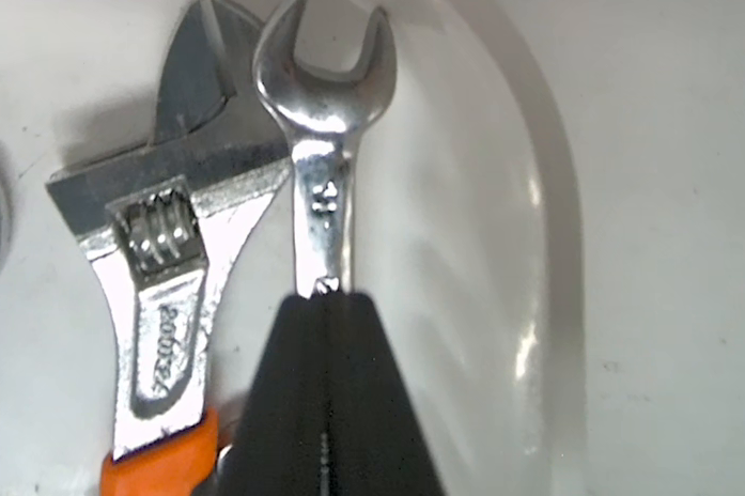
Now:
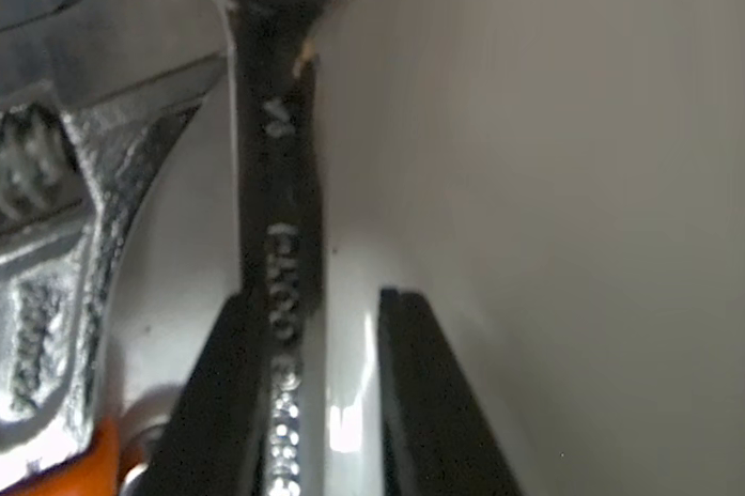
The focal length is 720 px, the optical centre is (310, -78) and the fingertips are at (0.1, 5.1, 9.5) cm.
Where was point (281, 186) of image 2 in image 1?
[324, 250]
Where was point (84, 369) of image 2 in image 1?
[198, 368]
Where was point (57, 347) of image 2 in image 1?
[181, 351]
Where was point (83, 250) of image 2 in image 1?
[200, 287]
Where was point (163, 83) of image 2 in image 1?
[252, 181]
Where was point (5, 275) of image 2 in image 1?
[153, 300]
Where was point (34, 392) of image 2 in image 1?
[167, 380]
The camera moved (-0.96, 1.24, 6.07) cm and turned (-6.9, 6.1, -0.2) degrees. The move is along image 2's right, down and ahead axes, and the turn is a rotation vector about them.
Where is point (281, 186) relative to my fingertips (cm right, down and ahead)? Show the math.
Same point in image 1: (324, 250)
Lens distortion: small, but non-square pixels can throw off triangulation
Estimated depth: about 10.0 cm
Right of the camera: about -0.4 cm
Down from the camera: about 3.4 cm
From the fingertips = (right, down, depth) - fingertips = (-0.4, 3.4, 10.0) - (0.1, 5.1, 9.5) = (-0.5, -1.7, 0.5) cm
Is that point where the fingertips would close? maybe
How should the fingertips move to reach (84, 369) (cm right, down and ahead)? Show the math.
Same point in image 1: (198, 368)
Lens distortion: small, but non-square pixels can throw off triangulation
Estimated depth: about 9.9 cm
Right of the camera: about -3.1 cm
Down from the camera: about 5.8 cm
From the fingertips = (right, down, depth) - fingertips = (-3.1, 5.8, 9.9) - (0.1, 5.1, 9.5) = (-3.2, 0.7, 0.4) cm
Is that point where the fingertips would close? maybe
